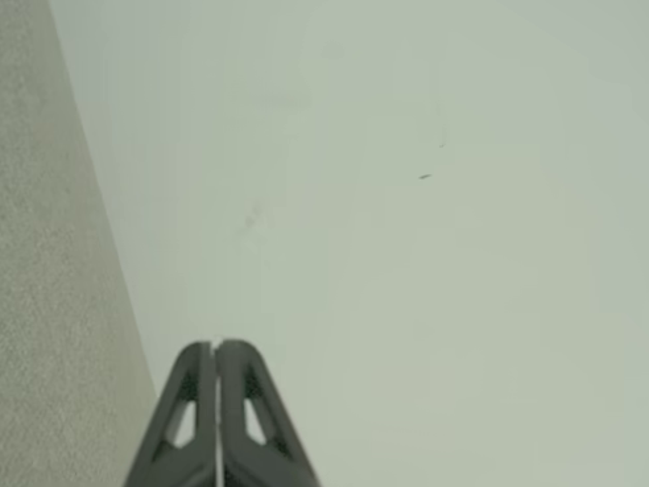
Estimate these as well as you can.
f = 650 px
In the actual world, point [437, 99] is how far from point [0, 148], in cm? That's roughly 41.3 cm.
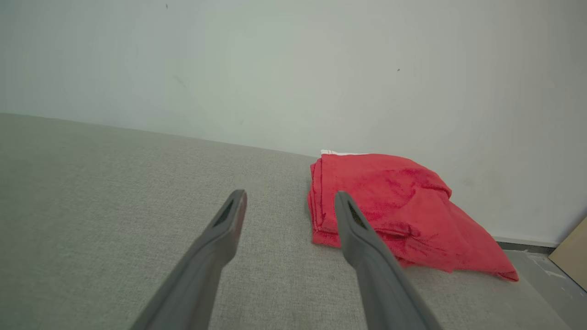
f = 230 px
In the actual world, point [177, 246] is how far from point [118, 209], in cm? That's roughly 8.8 cm.
